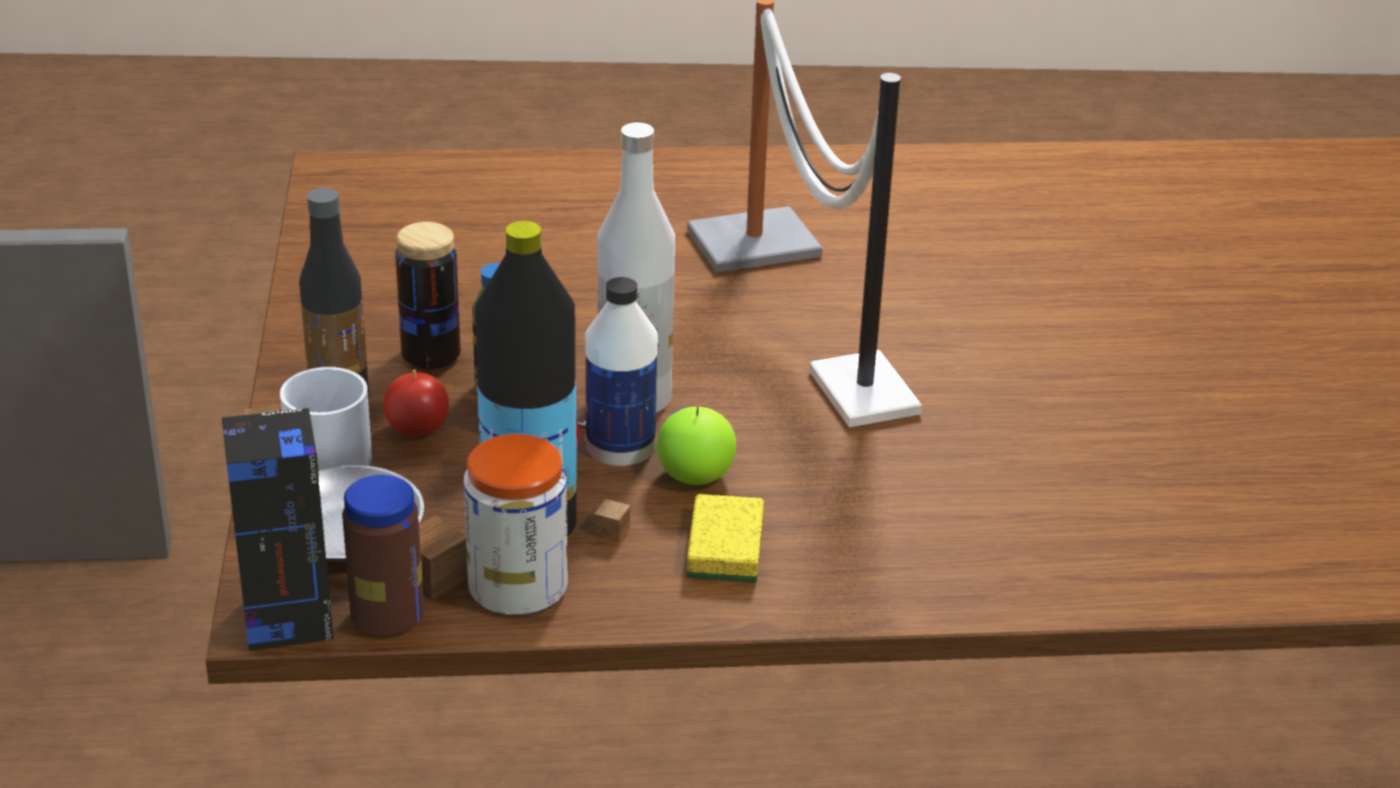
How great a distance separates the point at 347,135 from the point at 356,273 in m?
2.604

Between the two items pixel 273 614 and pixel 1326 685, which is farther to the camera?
pixel 1326 685

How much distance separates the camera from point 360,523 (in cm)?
176.5

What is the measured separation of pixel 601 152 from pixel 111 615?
1.179 m

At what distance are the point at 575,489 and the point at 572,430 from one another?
0.235 feet

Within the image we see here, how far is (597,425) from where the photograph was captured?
2039mm

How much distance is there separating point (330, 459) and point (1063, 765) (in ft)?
4.614

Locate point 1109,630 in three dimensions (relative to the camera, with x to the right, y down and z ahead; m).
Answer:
(0.363, 0.209, 1.868)

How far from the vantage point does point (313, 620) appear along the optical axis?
181.0 cm

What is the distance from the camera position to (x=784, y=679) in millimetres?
3143

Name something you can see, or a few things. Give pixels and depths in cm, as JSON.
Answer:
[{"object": "box", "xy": [278, 527], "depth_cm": 174.9}, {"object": "bottle", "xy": [528, 353], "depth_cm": 182.5}]

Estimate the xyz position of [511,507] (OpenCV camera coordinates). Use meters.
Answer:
(-0.160, 0.096, 1.789)

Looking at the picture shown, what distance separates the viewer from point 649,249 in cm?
202.6

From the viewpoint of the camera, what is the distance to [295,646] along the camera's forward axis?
1.819 m

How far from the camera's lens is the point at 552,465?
180.9cm

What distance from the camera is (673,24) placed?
4.891 meters

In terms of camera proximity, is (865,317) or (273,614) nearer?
(273,614)

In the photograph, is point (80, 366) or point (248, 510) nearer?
point (248, 510)
